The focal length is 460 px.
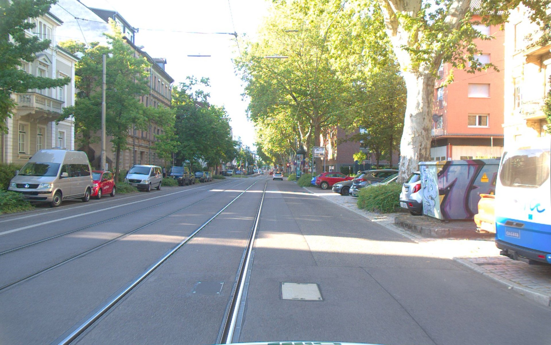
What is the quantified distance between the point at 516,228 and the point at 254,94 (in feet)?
155

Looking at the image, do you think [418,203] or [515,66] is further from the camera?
[515,66]

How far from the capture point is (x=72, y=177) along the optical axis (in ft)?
69.7

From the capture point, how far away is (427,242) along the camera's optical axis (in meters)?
10.7

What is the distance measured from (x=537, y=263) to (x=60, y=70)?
118 feet

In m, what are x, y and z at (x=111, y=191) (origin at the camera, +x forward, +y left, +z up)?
(27.17, 9.90, -1.22)

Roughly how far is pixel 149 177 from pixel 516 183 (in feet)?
100

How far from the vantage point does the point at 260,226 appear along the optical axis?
42.7ft

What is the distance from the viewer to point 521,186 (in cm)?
721

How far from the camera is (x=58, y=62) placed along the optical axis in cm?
3452

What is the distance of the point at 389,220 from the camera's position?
15.3m

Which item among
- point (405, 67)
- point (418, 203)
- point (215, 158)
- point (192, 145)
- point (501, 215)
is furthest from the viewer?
point (215, 158)

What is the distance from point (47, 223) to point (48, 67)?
22.9 meters

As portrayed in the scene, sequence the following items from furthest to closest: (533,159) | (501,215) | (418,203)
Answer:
(418,203)
(501,215)
(533,159)

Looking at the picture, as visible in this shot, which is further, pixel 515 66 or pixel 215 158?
pixel 215 158

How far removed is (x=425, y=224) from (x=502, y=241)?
14.9 ft

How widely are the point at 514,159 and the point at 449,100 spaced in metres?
40.3

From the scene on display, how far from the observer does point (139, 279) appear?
6582mm

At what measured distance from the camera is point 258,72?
1849 inches

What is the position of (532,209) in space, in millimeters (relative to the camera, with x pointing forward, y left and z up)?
(6938, -3780, -569)

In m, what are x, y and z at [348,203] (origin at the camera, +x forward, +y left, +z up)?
(23.46, -3.48, -1.64)

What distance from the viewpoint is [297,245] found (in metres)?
9.67
